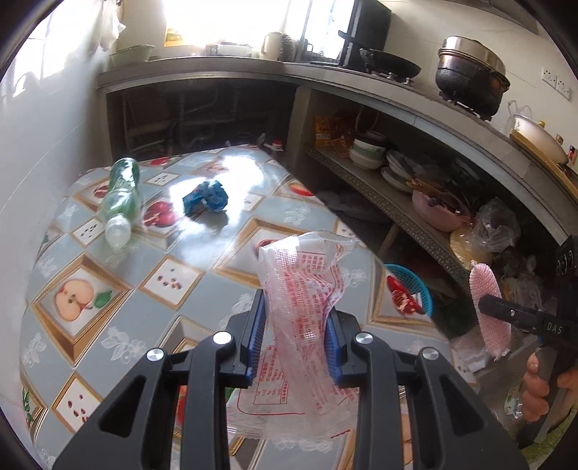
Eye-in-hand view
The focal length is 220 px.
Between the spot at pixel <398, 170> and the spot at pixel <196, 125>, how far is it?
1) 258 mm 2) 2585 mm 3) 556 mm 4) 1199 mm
4) 1199 mm
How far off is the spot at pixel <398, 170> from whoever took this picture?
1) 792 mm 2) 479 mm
1) 792 mm
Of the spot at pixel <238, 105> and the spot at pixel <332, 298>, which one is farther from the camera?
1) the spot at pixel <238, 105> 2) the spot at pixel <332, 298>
1) the spot at pixel <238, 105>
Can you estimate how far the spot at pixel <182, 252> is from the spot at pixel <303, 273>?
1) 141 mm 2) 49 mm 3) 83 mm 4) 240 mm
4) 240 mm
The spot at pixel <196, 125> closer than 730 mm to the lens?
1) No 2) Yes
1) No
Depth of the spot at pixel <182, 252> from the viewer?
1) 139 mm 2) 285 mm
2) 285 mm
